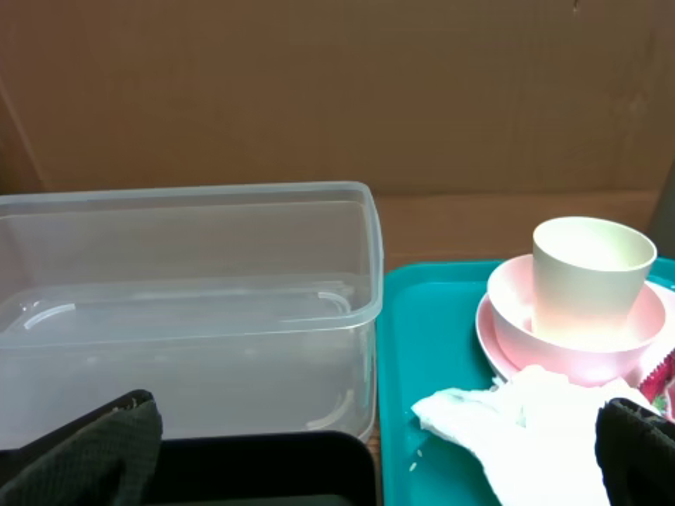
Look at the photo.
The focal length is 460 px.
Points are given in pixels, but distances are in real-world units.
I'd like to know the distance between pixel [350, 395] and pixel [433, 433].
Approximately 5.9cm.

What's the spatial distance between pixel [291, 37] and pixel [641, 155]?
Approximately 46.9cm.

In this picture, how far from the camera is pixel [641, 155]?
Approximately 56.4cm.

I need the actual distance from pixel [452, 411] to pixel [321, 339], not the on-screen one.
Approximately 9.2cm.

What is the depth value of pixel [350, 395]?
Approximately 27.0cm.

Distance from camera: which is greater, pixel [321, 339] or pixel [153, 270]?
Pixel [153, 270].

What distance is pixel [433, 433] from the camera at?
Approximately 27.7cm.

